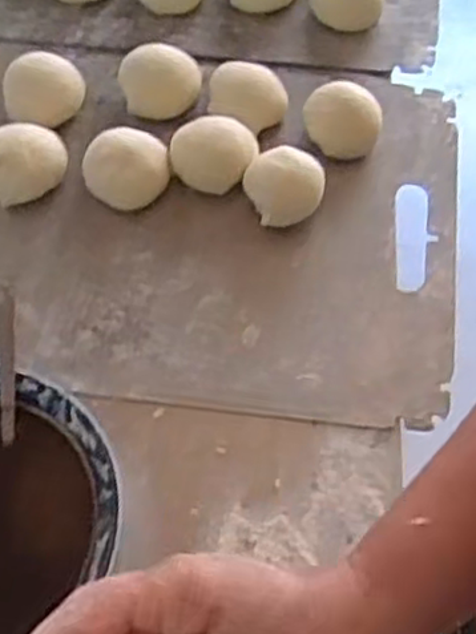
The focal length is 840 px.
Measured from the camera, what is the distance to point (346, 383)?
56.1 cm

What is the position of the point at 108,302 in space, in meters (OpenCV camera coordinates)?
(-0.089, -0.011, 0.601)

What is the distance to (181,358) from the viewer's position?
0.578 metres

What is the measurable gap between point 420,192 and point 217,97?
175 millimetres

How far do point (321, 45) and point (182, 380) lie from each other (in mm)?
323

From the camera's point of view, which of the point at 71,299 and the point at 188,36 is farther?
the point at 188,36

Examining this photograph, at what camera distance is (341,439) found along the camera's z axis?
546 mm

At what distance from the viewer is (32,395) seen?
20.36 inches

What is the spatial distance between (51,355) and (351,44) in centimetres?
36.4

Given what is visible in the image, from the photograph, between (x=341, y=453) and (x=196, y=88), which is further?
(x=196, y=88)

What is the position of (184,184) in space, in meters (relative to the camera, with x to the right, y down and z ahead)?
(-0.040, -0.100, 0.633)

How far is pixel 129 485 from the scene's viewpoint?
54.2 centimetres

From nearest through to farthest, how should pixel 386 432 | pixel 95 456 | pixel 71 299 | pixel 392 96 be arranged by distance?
pixel 95 456 → pixel 386 432 → pixel 71 299 → pixel 392 96

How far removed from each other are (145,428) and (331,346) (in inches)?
5.20

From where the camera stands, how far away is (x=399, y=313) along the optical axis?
58.3cm

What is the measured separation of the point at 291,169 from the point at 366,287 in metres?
0.099

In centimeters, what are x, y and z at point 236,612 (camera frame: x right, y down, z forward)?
(0.0, 10.7, 32.8)

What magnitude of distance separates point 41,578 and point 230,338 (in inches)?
7.45

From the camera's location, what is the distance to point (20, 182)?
62.0 centimetres

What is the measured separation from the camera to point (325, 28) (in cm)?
71.5

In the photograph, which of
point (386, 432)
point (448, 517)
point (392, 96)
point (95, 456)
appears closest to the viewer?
point (448, 517)

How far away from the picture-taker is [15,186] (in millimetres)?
622
